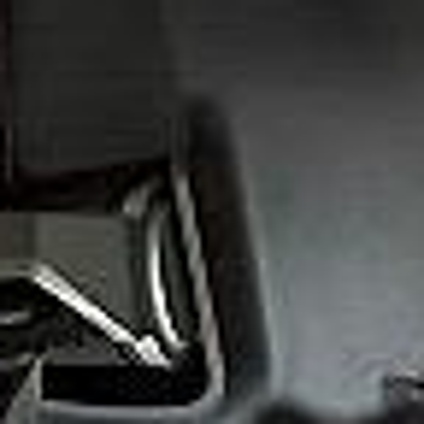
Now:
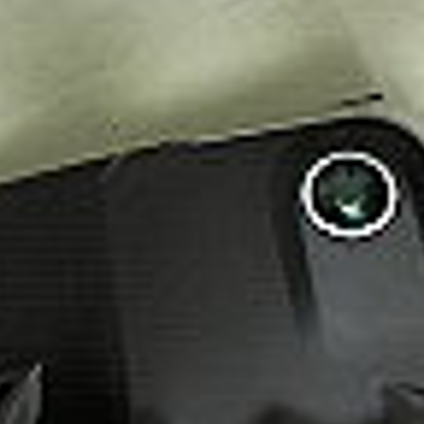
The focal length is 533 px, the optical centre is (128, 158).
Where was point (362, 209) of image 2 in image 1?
out of view
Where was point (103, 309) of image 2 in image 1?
[148, 26]
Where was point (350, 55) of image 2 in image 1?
out of view
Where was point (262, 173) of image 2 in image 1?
out of view
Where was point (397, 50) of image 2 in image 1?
out of view
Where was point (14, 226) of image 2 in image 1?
out of view
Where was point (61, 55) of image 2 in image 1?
out of view
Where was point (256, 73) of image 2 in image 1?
out of view
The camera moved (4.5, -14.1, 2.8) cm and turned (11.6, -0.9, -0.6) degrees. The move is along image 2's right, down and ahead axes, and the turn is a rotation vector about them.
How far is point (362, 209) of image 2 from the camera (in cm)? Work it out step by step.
In image 1: out of view, so can't triangulate
Depth ≈ 32.2 cm
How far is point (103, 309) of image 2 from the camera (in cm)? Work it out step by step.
In image 1: (148, 26)
Lens distortion: small
Without the rotation = (148, 26) rotated by (-11.6, 0.9, 0.6) degrees = (157, 137)
Disparity in y = 137 − 309 = -172 px
Pixels from centre = 137 − 158 = -21 px
Depth = (focal length × move down − pixels from centre × move ahead) ÷ disparity = (533 × (-14.1) − (-21) × 2.8) ÷ (-172) = (-7515.3 − (-58.8)) ÷ (-172) = -7456.5 ÷ (-172) = 43.4 cm
